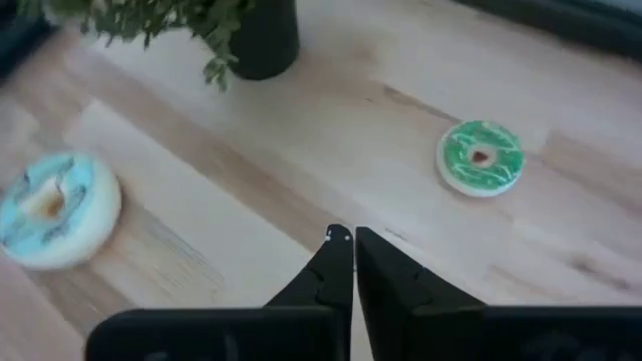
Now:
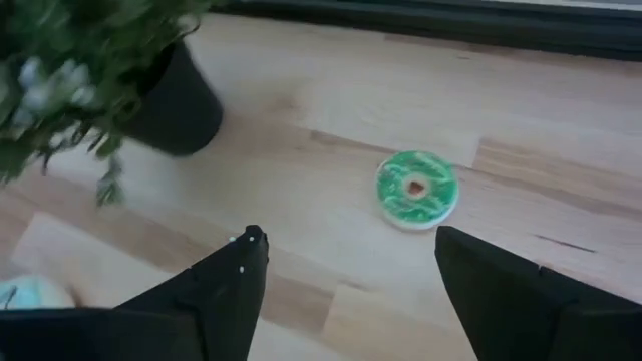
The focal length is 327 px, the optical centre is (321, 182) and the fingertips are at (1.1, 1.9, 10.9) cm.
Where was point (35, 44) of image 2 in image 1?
out of view
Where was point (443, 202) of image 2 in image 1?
[511, 172]
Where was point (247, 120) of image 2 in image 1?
[321, 62]
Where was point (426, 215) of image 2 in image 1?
[495, 181]
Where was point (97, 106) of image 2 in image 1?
out of view
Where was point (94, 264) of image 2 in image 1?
[144, 161]
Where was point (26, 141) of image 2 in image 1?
[152, 7]
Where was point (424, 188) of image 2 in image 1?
[489, 157]
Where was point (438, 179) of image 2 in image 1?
[506, 149]
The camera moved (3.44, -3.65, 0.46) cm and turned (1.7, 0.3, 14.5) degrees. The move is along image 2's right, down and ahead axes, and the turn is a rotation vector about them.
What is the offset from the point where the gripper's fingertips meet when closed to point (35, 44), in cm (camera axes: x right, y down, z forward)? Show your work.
In image 1: out of view, so can't triangulate
Depth ≈ 12.1 cm
Right of the camera = (x - centre x) · depth / focal length = (35 - 321) · 12.1 / 327 = -10.6 cm
Down from the camera = (y - centre y) · depth / focal length = (44 - 182) · 12.1 / 327 = -5.1 cm
Offset = (right, down, depth) - fingertips = (-10.6, -5.1, 12.1) - (1.1, 1.9, 10.9) = (-11.7, -7.0, 1.2) cm
Is that point where the fingertips would close? no
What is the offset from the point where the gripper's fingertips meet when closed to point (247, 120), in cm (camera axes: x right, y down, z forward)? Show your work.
In image 1: (321, 62)
Lens distortion: small
Without the rotation = (321, 62) rotated by (-1.7, -0.3, -14.5) degrees = (291, 77)
Shift in x = 291 - 247 = 44 px
Pixels from centre = 291 - 321 = -30 px
Depth = (focal length · move right - pixels from centre · move ahead) / shift = (327 · 3.44 - (-30) · 0.46) / 44 = (1124.88 - (-13.8)) / 44 = 1138.68 / 44 = 25.9 cm
Right of the camera = (x - centre x) · depth / focal length = (247 - 321) · 25.9 / 327 = -5.9 cm
Down from the camera = (y - centre y) · depth / focal length = (120 - 182) · 25.9 / 327 = -4.9 cm
Offset = (right, down, depth) - fingertips = (-5.9, -4.9, 25.9) - (1.1, 1.9, 10.9) = (-7.0, -6.8, 15.0) cm
Is that point where the fingertips would close? no
